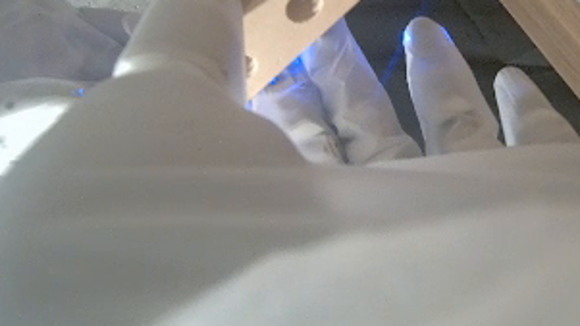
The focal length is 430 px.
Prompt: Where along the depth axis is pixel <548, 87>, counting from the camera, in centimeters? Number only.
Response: 49

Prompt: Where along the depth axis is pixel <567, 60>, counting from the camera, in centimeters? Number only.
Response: 39

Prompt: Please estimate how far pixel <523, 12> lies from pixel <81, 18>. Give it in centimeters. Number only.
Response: 44

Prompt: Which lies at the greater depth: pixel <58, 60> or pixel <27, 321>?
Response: pixel <58, 60>

